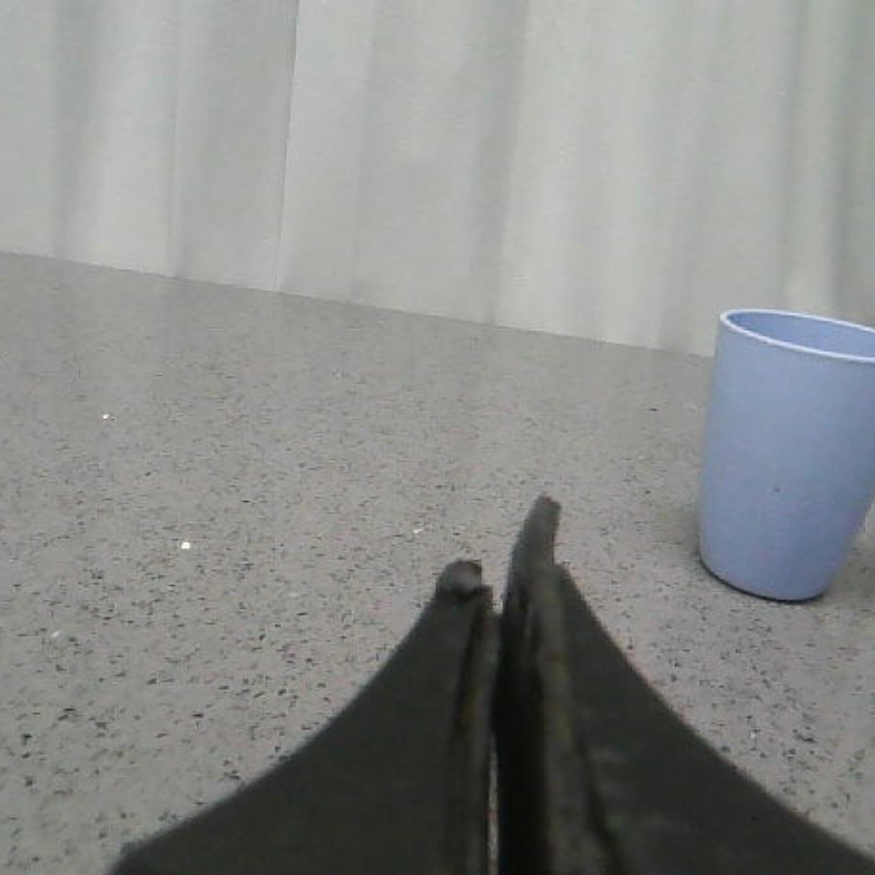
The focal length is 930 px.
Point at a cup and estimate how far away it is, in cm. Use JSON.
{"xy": [803, 451], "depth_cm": 34.8}
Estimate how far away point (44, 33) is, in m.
0.722
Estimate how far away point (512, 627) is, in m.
0.112
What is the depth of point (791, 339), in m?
0.405
